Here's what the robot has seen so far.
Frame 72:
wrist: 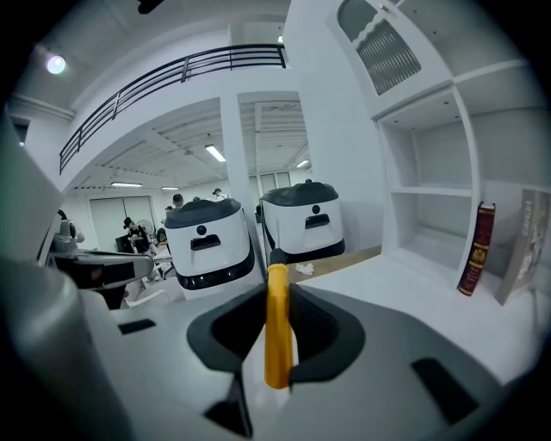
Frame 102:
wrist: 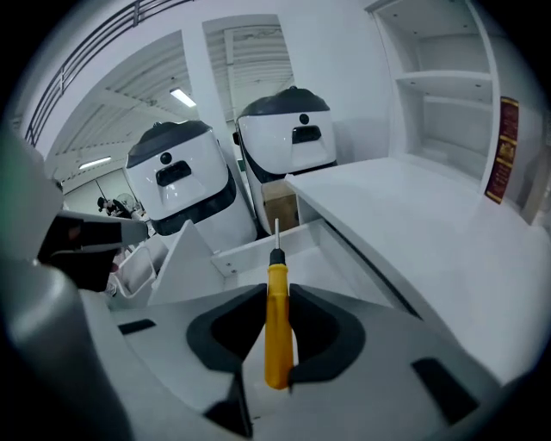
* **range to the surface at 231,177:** 0.737m
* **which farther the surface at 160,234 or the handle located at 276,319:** the surface at 160,234
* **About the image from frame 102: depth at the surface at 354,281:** 0.230m
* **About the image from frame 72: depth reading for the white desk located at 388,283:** 0.286m
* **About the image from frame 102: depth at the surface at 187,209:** 0.589m
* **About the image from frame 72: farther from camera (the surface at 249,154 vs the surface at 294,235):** the surface at 249,154
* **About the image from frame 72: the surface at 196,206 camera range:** 0.661m
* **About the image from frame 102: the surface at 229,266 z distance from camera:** 0.316m
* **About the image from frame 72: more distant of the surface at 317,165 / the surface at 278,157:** the surface at 278,157
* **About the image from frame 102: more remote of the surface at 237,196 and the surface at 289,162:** the surface at 237,196
